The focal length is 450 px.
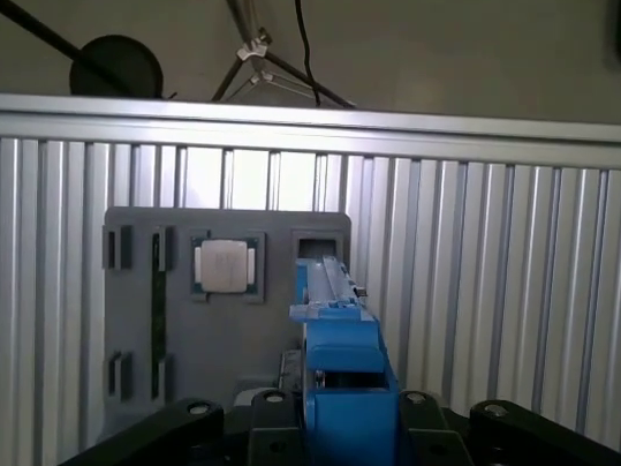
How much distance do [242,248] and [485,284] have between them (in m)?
0.21

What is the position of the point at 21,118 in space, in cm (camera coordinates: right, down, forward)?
(-24.8, -9.8, 37.6)

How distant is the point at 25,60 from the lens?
3.971ft

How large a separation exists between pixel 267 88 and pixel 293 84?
6.2cm

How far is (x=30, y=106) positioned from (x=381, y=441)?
1.325ft

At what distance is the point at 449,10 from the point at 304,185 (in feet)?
3.49

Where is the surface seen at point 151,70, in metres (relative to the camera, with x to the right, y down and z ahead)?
(-0.421, -0.429, 1.174)

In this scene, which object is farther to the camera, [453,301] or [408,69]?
[408,69]

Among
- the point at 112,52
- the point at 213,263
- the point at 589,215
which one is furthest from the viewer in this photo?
the point at 112,52

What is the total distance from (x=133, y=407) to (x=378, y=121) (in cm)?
32.2

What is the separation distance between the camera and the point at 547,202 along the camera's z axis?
38.8cm

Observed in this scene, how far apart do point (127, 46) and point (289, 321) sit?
1.08m

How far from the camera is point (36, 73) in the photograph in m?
1.21

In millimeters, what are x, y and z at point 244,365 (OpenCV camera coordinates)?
(-56, 113, 386)

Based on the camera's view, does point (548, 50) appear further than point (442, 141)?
Yes

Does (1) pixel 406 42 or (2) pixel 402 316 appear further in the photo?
(1) pixel 406 42

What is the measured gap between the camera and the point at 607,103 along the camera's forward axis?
1.23 m

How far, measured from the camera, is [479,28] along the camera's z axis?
1.21 m

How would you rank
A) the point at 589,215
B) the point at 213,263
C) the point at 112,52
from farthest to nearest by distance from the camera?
the point at 112,52 → the point at 589,215 → the point at 213,263

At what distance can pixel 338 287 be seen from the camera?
16.7cm

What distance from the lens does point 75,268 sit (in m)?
0.39

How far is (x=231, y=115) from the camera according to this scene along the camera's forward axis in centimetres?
37.8

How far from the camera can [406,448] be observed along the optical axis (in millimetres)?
94
